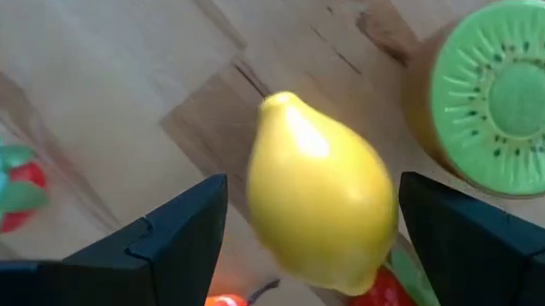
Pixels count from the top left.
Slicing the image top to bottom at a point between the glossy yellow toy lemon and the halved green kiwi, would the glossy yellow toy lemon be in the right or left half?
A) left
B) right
A
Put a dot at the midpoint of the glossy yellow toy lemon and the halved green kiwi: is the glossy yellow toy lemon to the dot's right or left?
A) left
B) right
A
